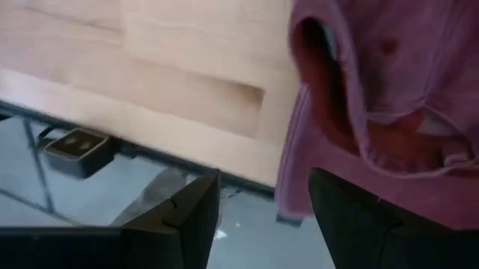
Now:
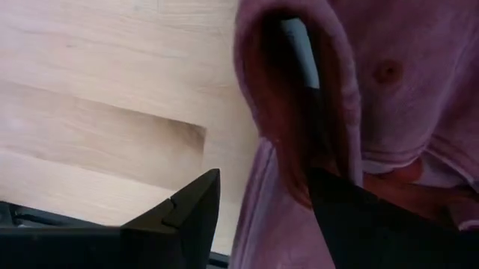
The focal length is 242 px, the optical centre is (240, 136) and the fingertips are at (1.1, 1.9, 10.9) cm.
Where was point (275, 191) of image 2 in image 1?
[307, 126]
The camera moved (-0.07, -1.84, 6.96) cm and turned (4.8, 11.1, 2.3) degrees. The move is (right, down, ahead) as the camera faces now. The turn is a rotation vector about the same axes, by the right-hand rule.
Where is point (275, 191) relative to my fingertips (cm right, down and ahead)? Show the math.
Same point in image 1: (307, 126)
Lens distortion: small
With the camera's turn undone = (307, 126) rotated by (-4.8, -11.1, -2.3) degrees = (258, 145)
Parallax in y = 145 - 191 = -46 px
Pixels from centre = 145 - 136 = 9 px
Depth = (focal length * move down - pixels from centre * move ahead) / parallax = (242 * (-1.84) - 9 * 6.96) / (-46) = (-445.28 - 62.64) / (-46) = -507.92 / (-46) = 11.0 cm
Right of the camera = (x - centre x) * depth / focal length = (275 - 240) * 11.0 / 242 = 1.6 cm
Down from the camera = (y - centre y) * depth / focal length = (191 - 136) * 11.0 / 242 = 2.5 cm
From the fingertips = (right, down, depth) - fingertips = (1.6, 2.5, 11.0) - (1.1, 1.9, 10.9) = (0.5, 0.6, 0.1) cm
Between the fingers? yes
